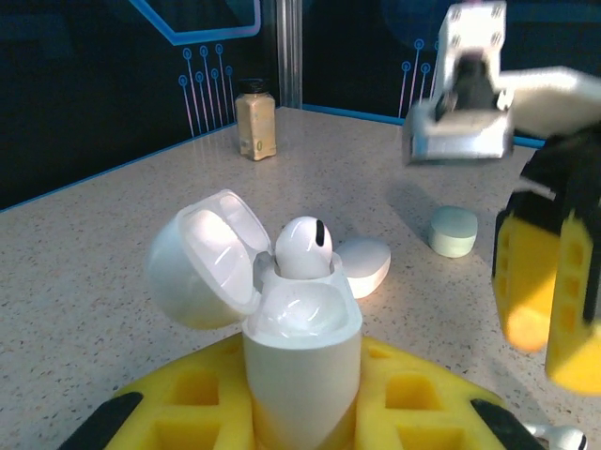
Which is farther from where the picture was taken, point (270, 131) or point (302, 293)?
point (270, 131)

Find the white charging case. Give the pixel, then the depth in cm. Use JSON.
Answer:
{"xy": [302, 337], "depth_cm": 5.8}

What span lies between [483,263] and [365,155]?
26.6 centimetres

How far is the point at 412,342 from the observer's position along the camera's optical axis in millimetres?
245

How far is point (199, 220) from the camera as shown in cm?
6.3

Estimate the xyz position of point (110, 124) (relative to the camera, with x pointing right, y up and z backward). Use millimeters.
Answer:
(-273, 144, -522)

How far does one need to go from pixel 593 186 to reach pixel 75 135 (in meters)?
0.551

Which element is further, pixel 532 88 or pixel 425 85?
pixel 425 85

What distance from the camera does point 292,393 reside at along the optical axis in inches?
2.23

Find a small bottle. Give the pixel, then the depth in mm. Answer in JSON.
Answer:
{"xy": [255, 120], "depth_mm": 487}

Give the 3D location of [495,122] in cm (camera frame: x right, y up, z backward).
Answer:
(7.5, 3.9, -13.9)

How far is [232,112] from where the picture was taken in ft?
2.360

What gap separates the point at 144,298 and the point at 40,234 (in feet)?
0.549

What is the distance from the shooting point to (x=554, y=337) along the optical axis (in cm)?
13.4

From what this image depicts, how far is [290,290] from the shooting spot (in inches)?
2.90

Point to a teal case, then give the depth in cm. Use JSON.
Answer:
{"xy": [453, 231], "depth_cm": 31.6}

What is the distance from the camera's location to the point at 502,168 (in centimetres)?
49.3

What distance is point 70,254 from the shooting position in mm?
334

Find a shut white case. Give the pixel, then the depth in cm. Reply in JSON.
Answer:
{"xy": [364, 265], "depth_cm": 27.6}

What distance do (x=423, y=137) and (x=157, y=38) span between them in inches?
21.21

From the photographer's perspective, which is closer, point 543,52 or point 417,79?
point 543,52
